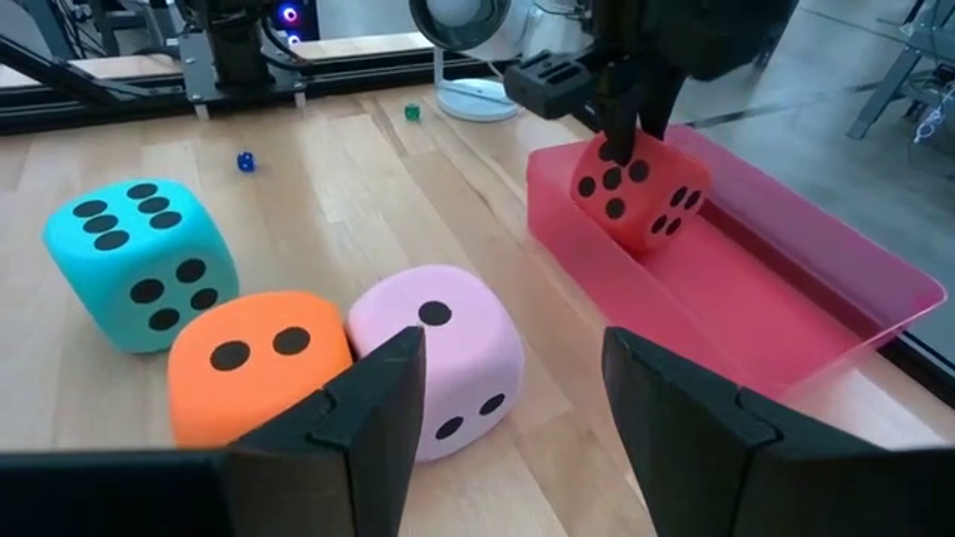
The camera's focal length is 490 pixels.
Which way, left or right, should the view swing so the shot moves off the pink die near (433,296) and onto the orange die near (260,351)?
left

Which side of the photo, top or bottom, should a crop start from so that the pink die near (433,296) disappears before the red die near (642,199)?
bottom

If a perception system reported the orange die near (260,351)'s side relative to the gripper in the camera view with left and right swapped by a bug, which side would it report, right or left?
right

